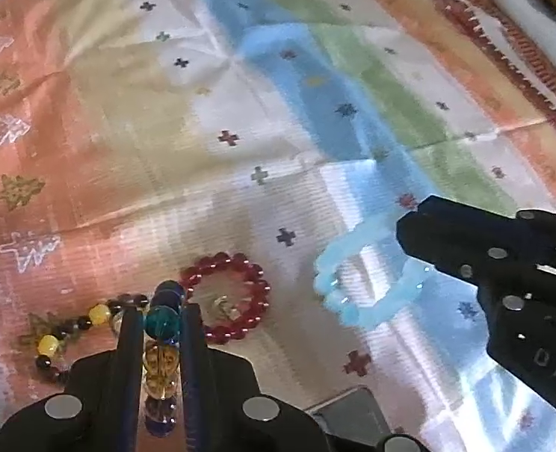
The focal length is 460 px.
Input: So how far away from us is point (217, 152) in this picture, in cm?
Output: Close to 39.4 cm.
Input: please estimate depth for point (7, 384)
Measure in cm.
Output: Roughly 23.0 cm from the viewpoint.
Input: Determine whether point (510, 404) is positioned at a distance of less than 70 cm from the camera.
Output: Yes
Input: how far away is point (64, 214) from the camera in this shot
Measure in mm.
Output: Depth: 313 mm.
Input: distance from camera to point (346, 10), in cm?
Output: Approximately 65.8 cm.
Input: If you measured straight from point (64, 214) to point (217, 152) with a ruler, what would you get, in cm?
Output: Close to 14.4 cm.
